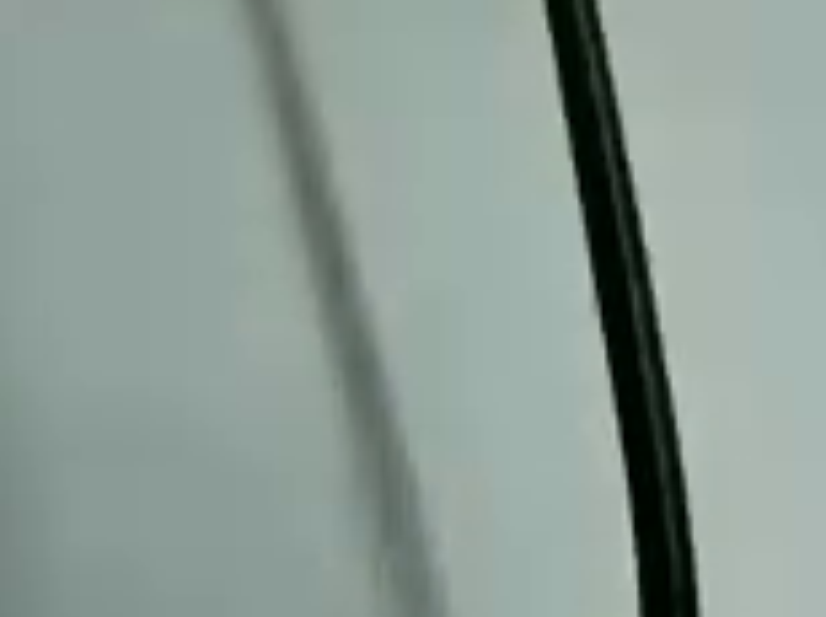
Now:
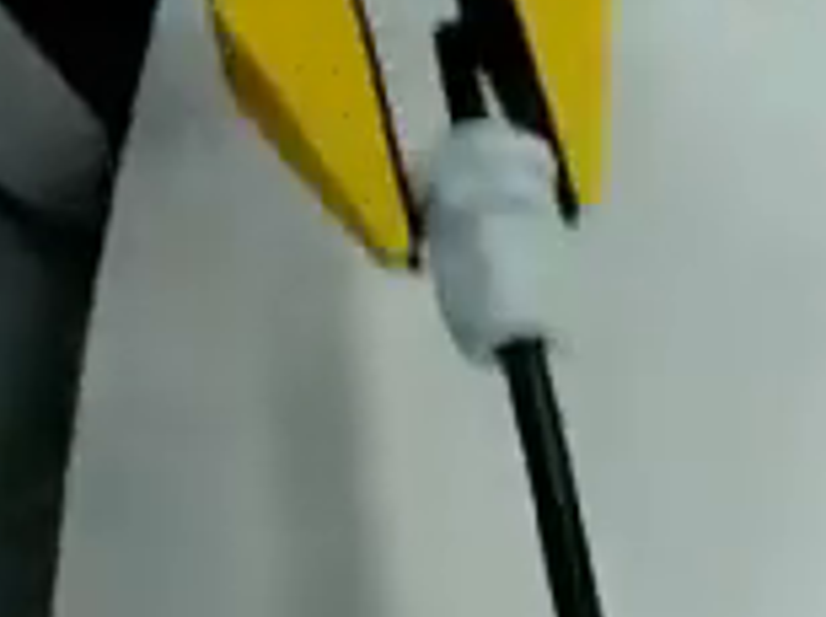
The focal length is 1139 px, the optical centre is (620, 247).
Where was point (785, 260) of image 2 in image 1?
out of view
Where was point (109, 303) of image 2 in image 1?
out of view
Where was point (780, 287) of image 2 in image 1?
out of view
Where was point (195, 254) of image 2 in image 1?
out of view
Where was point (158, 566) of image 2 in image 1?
out of view
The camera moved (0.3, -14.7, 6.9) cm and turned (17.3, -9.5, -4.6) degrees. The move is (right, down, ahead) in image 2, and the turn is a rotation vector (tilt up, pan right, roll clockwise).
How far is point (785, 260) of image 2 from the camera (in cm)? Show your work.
In image 1: out of view, so can't triangulate
Depth by eye ≈ 33.3 cm
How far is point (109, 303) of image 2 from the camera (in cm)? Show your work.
In image 1: out of view, so can't triangulate
Depth by eye ≈ 30.1 cm
